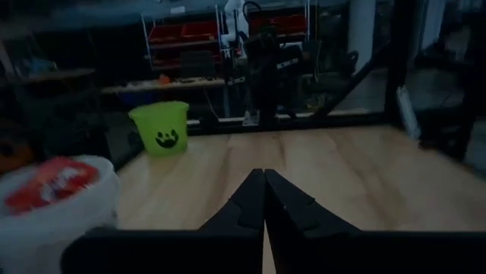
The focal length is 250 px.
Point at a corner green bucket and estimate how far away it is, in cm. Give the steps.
Location: (159, 118)
Endpoints: (138, 129), (186, 129)
Size in the image = 186 − 138 = 48 px
Actual size ≈ 11.9 cm
Depth = focal length × actual size ÷ size in the image = 250 × 11.9 ÷ 48 = 62.0 cm
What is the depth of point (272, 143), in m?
0.656
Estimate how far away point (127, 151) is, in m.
0.642
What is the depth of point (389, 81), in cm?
67.1
